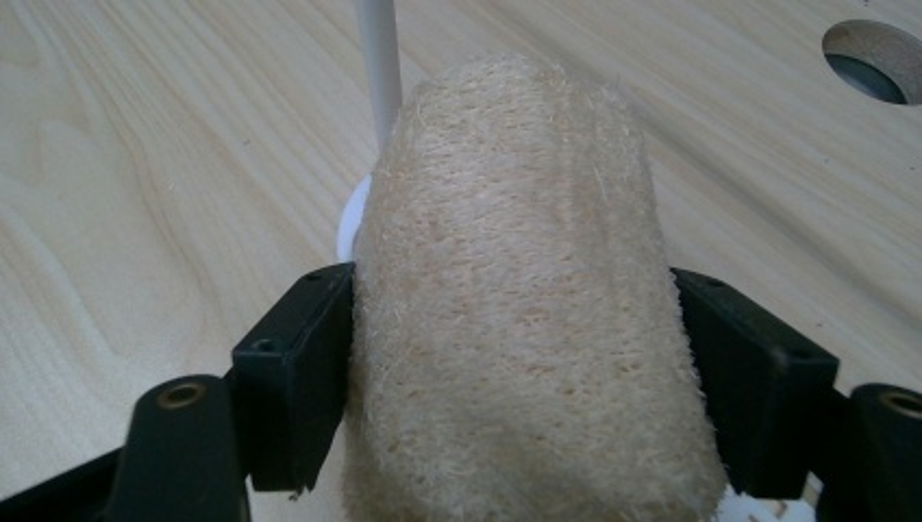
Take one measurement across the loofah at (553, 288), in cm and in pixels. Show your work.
Actual span ≈ 5.7 cm
Opposite edges: (357, 287), (674, 290)
Apparent span = √((674 - 357)² + (290 - 287)²) = 317 px
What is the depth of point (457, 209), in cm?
8.1
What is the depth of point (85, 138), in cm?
16.2
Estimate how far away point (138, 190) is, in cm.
15.4
